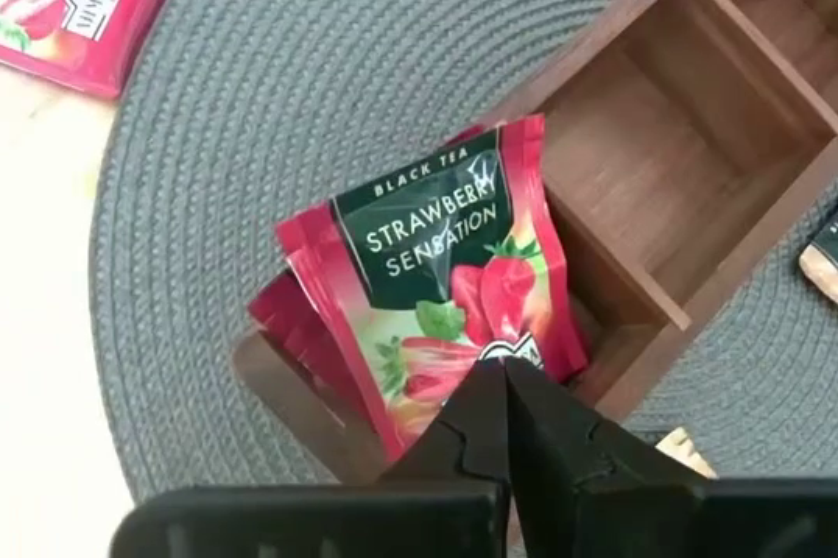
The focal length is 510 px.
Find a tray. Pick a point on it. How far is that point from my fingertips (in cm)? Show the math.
Where the fingertips would meet: pixel (496, 371), depth ≈ 11.0 cm
Tray: pixel (714, 98), depth ≈ 16.7 cm
Forward = object depth - fingertip depth = 16.7 - 11.0 = 5.7 cm
Right of the fingertips ≈ 7.8 cm
Down from the fingertips ≈ -8.0 cm
Total distance = √(forward² + right² + down²) = √(5.7² + 7.8² + (-8.0)²) = 12.5 cm
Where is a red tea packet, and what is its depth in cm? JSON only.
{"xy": [426, 261], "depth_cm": 10.6}
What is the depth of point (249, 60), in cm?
16.7
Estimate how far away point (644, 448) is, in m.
0.066
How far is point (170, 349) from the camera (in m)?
0.152
